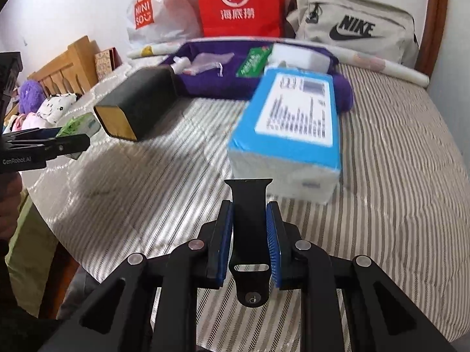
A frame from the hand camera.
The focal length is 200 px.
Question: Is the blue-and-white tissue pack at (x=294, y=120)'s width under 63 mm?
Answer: no

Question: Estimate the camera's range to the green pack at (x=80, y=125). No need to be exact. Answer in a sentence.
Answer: From the viewpoint of this photo, the green pack at (x=80, y=125) is 158 mm away.

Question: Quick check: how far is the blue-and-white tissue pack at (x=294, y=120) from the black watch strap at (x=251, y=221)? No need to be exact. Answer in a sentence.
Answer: The distance of the blue-and-white tissue pack at (x=294, y=120) from the black watch strap at (x=251, y=221) is about 93 mm.

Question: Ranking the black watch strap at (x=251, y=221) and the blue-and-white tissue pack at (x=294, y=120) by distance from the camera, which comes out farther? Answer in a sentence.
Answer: Depth comparison of the black watch strap at (x=251, y=221) and the blue-and-white tissue pack at (x=294, y=120): the farther is the blue-and-white tissue pack.

